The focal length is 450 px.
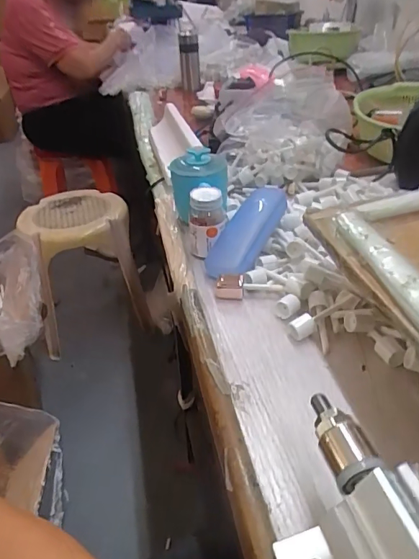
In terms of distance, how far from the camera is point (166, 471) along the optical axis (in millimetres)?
1126

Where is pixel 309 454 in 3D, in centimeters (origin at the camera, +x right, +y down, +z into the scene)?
(7.6, 13.2, 34.0)

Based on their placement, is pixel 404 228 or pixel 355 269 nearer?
pixel 355 269

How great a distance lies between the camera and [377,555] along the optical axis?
21.4cm

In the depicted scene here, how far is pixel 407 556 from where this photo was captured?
201 mm

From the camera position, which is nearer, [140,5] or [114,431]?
[114,431]

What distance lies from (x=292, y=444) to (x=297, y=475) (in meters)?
0.024

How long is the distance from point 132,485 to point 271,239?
789 mm

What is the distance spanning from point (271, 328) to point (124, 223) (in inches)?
38.01

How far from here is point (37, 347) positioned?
1.402 meters

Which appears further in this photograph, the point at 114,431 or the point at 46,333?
the point at 46,333

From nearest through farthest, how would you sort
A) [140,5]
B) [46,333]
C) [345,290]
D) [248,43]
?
[345,290]
[46,333]
[248,43]
[140,5]

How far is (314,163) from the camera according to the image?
69.9 centimetres

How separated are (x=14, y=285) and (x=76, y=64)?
1050 millimetres

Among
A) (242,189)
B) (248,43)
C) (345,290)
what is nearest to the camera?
(345,290)

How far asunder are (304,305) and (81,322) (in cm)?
120.1

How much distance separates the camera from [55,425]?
27.82 inches

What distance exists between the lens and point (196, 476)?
3.507 ft

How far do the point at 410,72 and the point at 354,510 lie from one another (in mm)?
1393

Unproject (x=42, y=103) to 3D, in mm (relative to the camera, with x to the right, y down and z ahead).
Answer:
(-668, -705, 1796)

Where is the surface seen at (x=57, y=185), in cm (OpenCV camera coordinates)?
(-66.3, -40.9, 195.1)

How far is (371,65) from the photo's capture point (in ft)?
4.509

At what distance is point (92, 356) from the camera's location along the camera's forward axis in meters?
1.460
